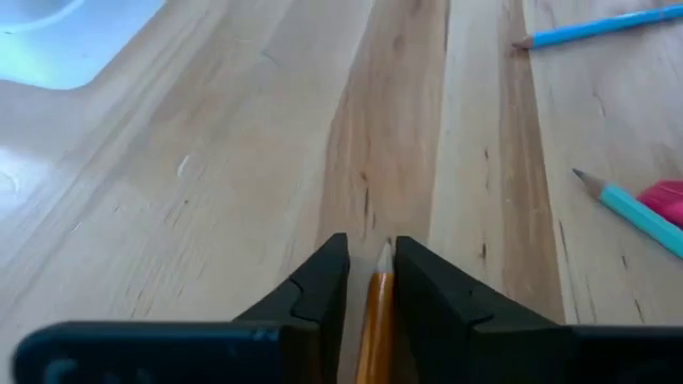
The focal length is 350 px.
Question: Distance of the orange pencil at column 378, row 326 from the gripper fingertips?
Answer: About 2.4 centimeters.

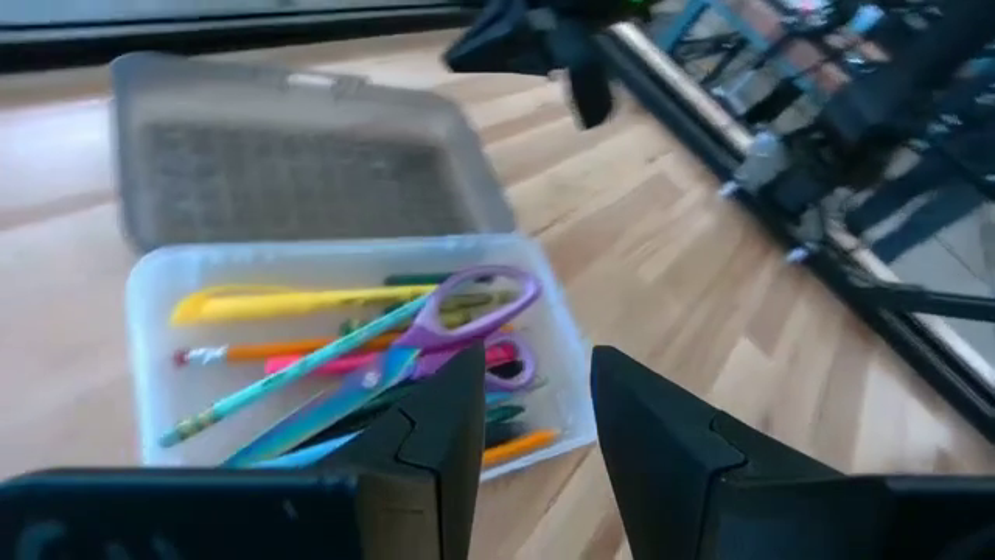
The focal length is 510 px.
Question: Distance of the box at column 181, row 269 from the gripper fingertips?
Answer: About 20.9 centimeters.

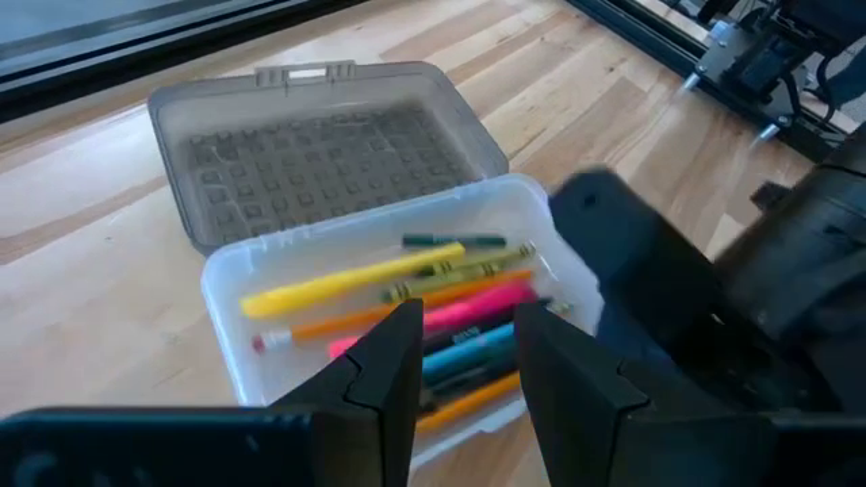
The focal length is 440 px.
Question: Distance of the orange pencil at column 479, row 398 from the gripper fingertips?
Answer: About 16.1 centimeters.

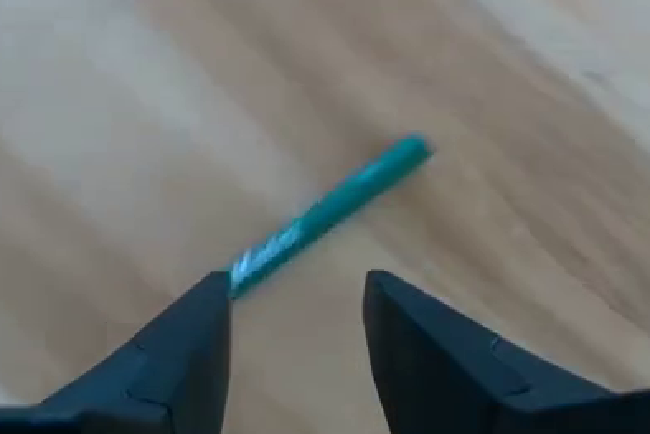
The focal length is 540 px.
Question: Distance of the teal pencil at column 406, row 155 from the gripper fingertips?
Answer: About 5.9 centimeters.

